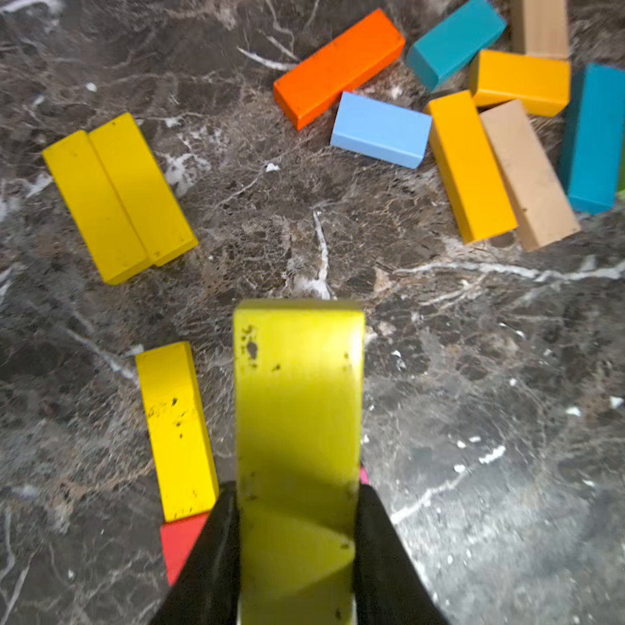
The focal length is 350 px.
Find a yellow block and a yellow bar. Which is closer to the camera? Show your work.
Yellow block: at (299, 341), depth ≈ 7.5 cm
Yellow bar: at (149, 202), depth ≈ 21.7 cm
Comparison: 7.5 < 21.7
Closer to the camera: yellow block
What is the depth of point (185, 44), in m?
0.246
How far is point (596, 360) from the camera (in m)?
0.224
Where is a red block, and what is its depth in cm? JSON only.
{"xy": [180, 532], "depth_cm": 19.4}
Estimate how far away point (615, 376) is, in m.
0.223
